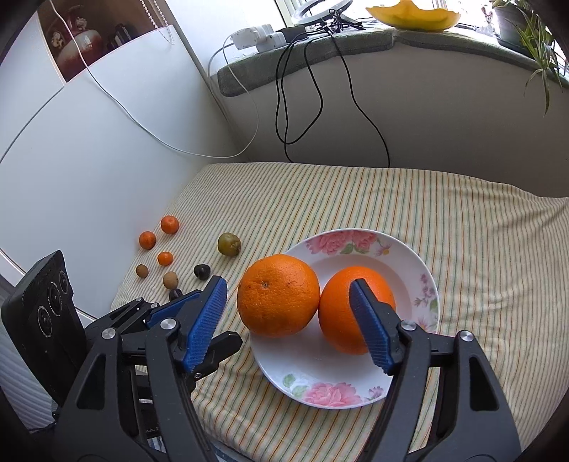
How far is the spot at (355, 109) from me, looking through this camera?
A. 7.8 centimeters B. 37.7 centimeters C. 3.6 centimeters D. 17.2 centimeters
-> B. 37.7 centimeters
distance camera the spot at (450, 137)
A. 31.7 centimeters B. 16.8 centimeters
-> A. 31.7 centimeters
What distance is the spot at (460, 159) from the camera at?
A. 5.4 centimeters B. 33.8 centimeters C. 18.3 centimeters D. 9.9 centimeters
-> B. 33.8 centimeters
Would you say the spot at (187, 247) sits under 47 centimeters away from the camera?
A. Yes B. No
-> A. Yes
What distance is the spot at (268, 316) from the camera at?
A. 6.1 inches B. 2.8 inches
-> A. 6.1 inches
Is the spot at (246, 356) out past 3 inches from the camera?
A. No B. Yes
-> B. Yes
